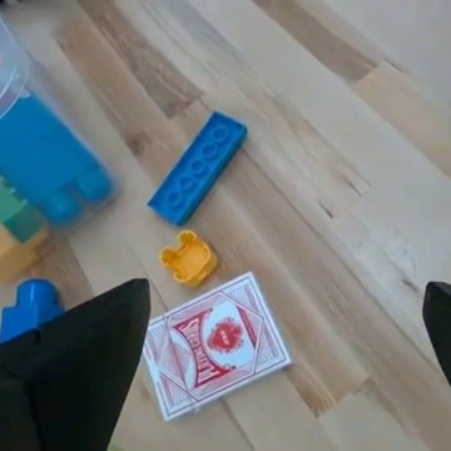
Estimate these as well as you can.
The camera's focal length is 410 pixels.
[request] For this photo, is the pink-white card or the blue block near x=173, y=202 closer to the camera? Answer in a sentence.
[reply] In the comparison between the pink-white card and the blue block near x=173, y=202, the closer to the camera is the pink-white card.
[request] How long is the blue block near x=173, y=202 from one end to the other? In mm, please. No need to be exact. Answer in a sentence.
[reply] In real life, the blue block near x=173, y=202 is about 98 millimeters long.
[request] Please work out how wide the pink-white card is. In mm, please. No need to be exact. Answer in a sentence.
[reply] The real-world width of the pink-white card is close to 90 millimeters.
